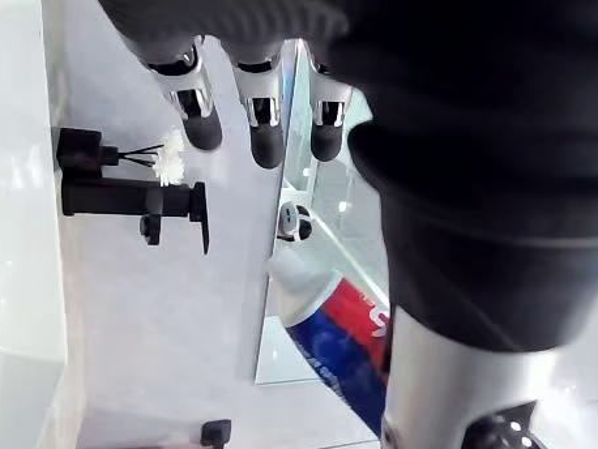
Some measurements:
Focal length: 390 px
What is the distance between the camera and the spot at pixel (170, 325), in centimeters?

About 68.5 cm from the camera.

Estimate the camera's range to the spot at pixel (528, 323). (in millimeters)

I'd say 69 mm.

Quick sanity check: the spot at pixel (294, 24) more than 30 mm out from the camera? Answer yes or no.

Yes.

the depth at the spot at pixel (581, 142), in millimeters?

Close to 51 mm.

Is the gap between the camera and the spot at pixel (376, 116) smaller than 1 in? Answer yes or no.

No.

